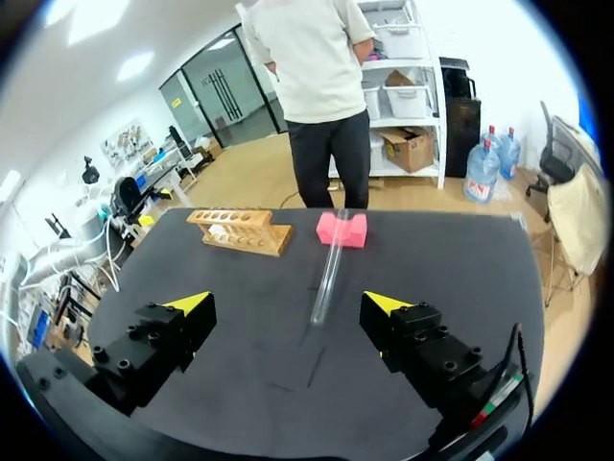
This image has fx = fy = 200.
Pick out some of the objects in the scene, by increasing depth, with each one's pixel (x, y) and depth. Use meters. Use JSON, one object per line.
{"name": "pink foam block", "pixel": [352, 232], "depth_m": 0.319}
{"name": "black office chair", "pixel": [128, 202], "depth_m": 0.390}
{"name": "wooden test tube rack", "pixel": [246, 230], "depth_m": 0.392}
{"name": "white plastic bin", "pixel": [407, 101], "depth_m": 0.961}
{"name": "white plastic bin", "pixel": [371, 90], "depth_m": 1.025}
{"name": "white metal shelf", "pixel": [386, 122], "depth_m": 1.147}
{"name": "cardboard box", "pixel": [413, 149], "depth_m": 1.180}
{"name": "white plastic bin", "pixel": [377, 142], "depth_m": 1.342}
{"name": "white metal shelf", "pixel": [388, 169], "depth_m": 1.419}
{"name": "cardboard box", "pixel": [149, 157], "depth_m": 3.643}

